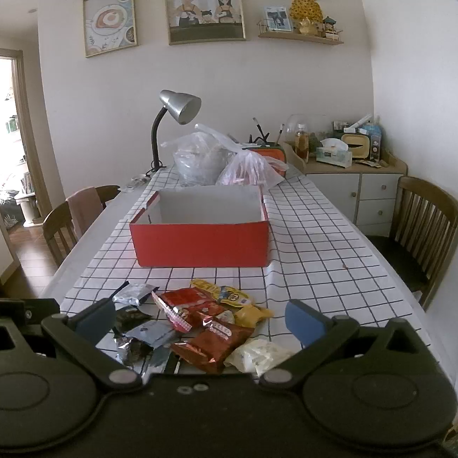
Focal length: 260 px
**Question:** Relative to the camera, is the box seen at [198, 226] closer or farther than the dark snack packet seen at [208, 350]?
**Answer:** farther

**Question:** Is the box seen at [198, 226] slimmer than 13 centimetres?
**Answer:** no

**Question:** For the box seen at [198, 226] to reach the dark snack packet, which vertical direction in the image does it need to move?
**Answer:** down

